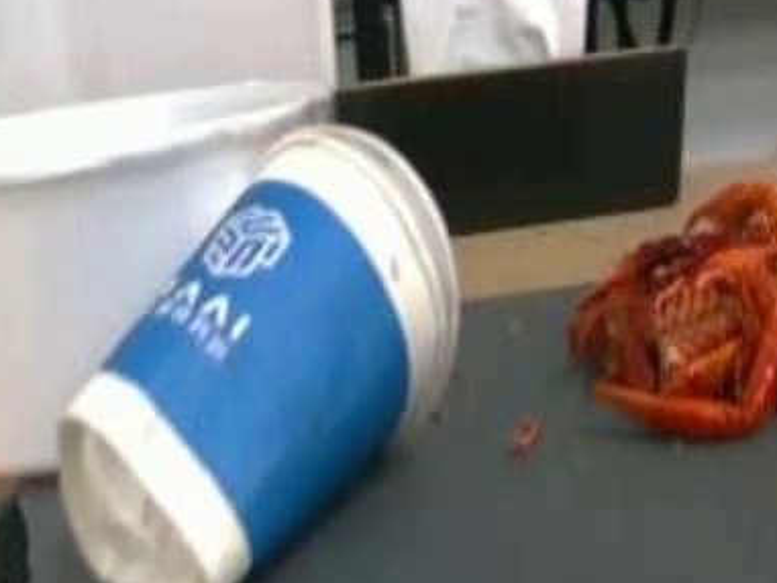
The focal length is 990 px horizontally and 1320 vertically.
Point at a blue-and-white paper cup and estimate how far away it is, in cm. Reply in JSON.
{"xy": [270, 365], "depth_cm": 29.5}
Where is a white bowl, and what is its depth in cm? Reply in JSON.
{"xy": [25, 255], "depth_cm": 34.0}
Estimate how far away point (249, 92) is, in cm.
50.2
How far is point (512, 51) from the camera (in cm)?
66.4
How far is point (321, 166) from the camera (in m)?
0.33
